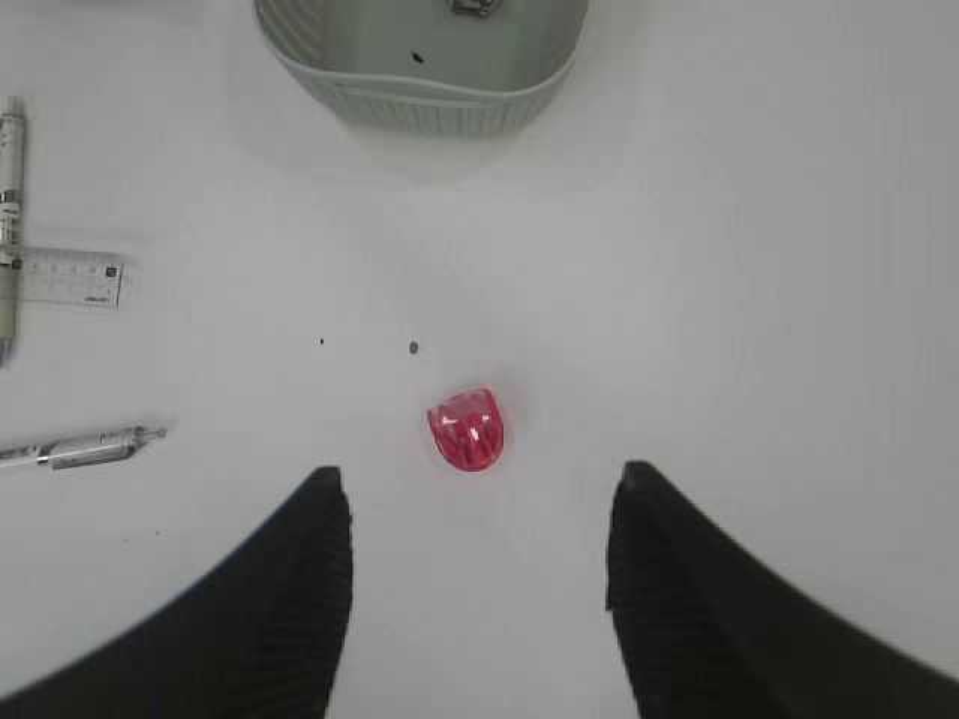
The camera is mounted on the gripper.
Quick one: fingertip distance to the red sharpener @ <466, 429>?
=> Estimated at 262 mm.
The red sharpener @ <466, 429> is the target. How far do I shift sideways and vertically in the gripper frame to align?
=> You'd move 1 mm left and 131 mm down.
